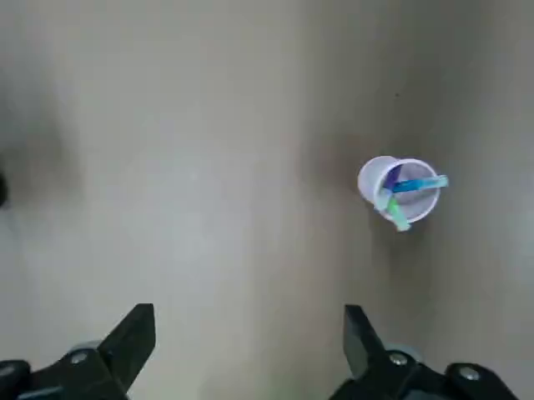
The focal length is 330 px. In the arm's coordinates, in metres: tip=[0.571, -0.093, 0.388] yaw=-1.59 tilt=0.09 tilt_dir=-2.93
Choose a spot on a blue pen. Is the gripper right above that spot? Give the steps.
Blue pen: at (410, 185)
Going straight down, the gripper lands at: (262, 185)
Gap right in the image ≈ 0.211 m
Gap up in the image ≈ 0.012 m
Image right, in the arm's axes = (cos(yaw), sin(yaw)) = (cos(-1.59), sin(-1.59)) = (-0.019, -1.000)
Image up, in the arm's axes = (-sin(yaw), cos(yaw)) = (1.000, -0.019)
Move = gap right * image right + gap up * image up = 0.211 * (-0.019, -1.000) + 0.012 * (1.000, -0.019) = (0.008, -0.211) m
Target = tip + move = (0.571, -0.093) + (0.008, -0.211) = (0.579, -0.304) m
Length of the move = sqrt(0.008^2 + (-0.211)^2) = 0.211 m
Lined up (within 0.02 m)? 0.211 >= 0.02, so no
